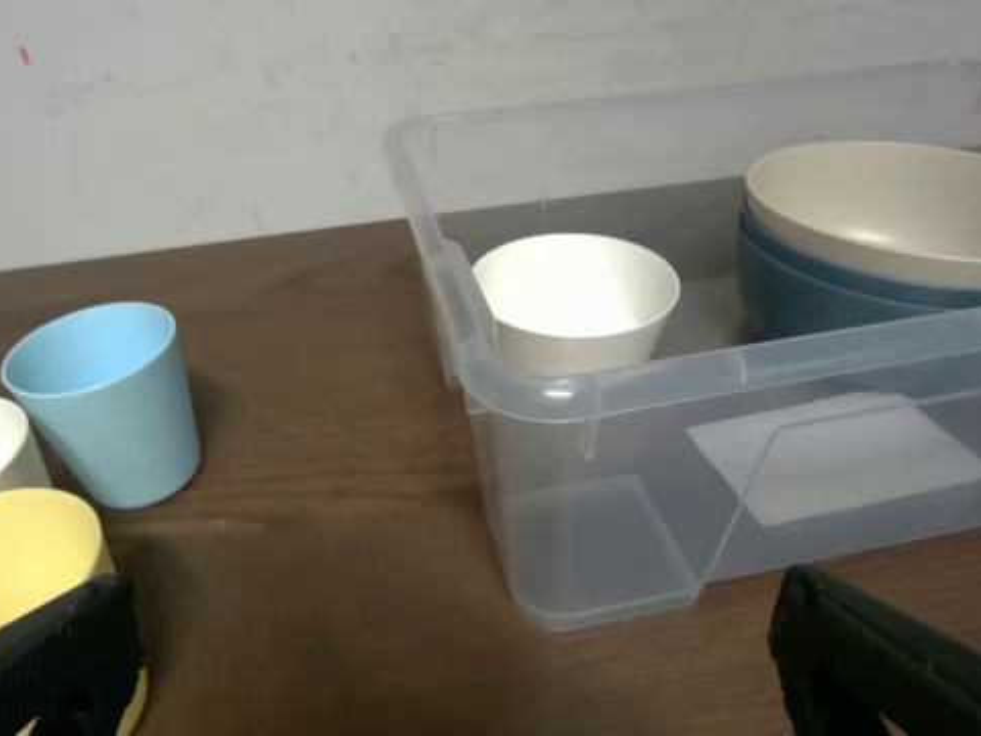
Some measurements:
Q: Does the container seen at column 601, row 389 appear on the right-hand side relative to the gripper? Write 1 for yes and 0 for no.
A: 1
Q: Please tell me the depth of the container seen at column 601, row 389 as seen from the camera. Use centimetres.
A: 18.1 cm
